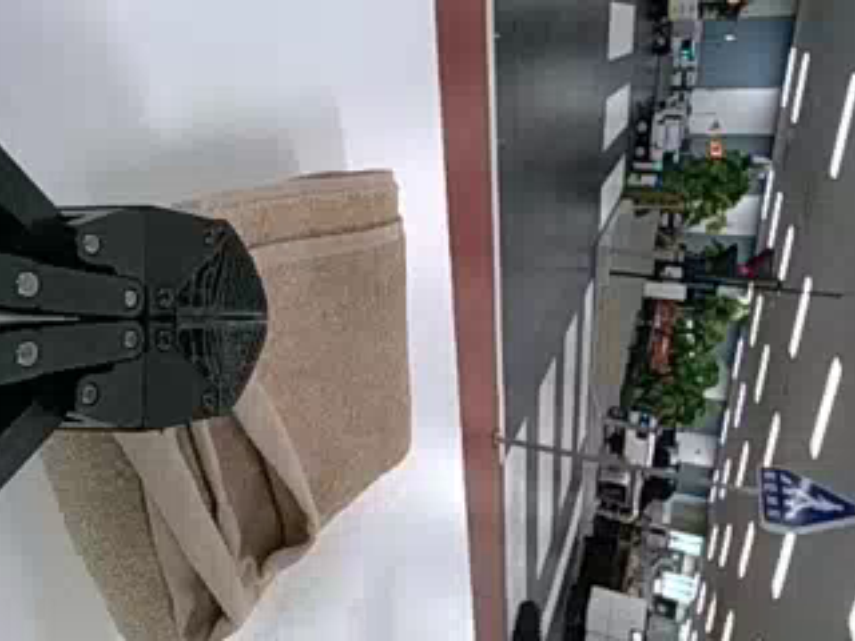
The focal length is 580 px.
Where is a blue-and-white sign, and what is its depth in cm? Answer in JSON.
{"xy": [802, 508], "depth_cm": 302.9}
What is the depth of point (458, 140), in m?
2.77
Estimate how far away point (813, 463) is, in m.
6.79
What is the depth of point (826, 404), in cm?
653.0
